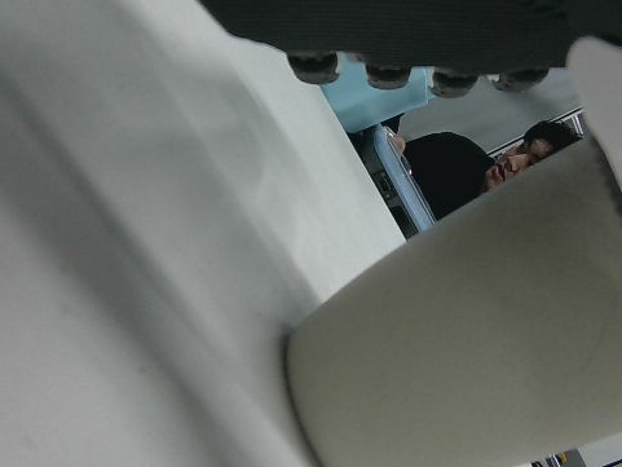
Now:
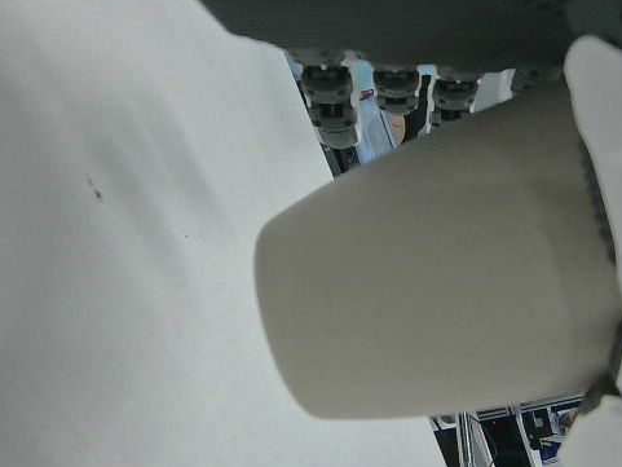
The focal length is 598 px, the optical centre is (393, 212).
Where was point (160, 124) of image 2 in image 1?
[331, 230]
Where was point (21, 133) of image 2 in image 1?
[299, 292]
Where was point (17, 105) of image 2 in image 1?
[285, 264]
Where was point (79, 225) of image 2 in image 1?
hidden
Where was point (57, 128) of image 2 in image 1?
[305, 273]
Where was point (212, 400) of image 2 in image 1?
out of view
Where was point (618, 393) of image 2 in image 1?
on the gripper
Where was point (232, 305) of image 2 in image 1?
hidden
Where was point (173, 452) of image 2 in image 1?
out of view
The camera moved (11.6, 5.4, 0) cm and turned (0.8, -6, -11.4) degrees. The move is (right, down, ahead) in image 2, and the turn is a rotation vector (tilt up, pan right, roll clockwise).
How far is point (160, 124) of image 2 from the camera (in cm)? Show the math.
Match in image 1: (331, 230)
Lens distortion: small
Without the rotation = (331, 230) rotated by (-0.8, 6, 11.4) degrees = (390, 232)
Parallax in x = 390 - 160 = 230 px
Pixels from centre = 390 - 393 = -3 px
Depth = (focal length * move right - pixels from centre * move ahead) / parallax = (598 * 11.6 - (-3) * 0) / 230 = (6936.8 - 0) / 230 = 6936.8 / 230 = 30.2 cm
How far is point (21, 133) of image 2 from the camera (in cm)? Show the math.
Match in image 1: (299, 292)
Lens distortion: small
Without the rotation = (299, 292) rotated by (-0.8, 6, 11.4) degrees = (347, 286)
Parallax in x = 347 - 21 = 326 px
Pixels from centre = 347 - 393 = -46 px
Depth = (focal length * move right - pixels from centre * move ahead) / parallax = (598 * 11.6 - (-46) * 0) / 326 = (6936.8 - 0) / 326 = 6936.8 / 326 = 21.3 cm
